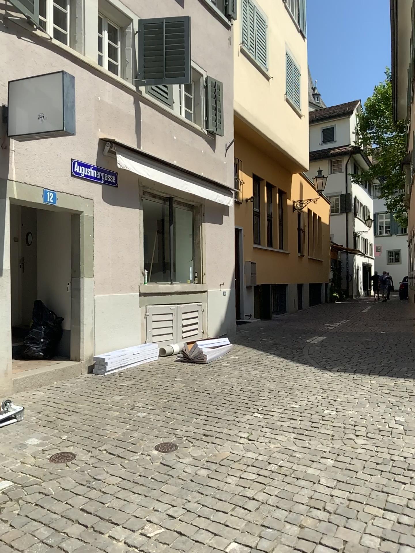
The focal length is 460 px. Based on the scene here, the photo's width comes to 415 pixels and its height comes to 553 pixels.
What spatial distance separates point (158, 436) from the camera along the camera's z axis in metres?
3.79

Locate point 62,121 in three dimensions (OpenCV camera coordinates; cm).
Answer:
(-145, -154, 460)

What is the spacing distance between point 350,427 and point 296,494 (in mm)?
1400

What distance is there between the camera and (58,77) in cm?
462

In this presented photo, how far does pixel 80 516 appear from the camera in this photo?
8.44 ft

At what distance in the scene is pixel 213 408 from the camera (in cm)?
449

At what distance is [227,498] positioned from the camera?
2812mm

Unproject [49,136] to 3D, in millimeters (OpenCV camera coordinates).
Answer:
(-1583, -1385, 4602)

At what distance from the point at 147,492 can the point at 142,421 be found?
1.30 meters

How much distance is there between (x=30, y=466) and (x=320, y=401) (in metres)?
2.86

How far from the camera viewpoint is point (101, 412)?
173 inches

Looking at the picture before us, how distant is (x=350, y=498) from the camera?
2840 mm

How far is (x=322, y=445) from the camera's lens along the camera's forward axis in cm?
368

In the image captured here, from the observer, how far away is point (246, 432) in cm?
390

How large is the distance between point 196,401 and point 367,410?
5.56 feet

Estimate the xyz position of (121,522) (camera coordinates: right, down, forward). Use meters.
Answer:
(-0.48, 1.36, 2.53)
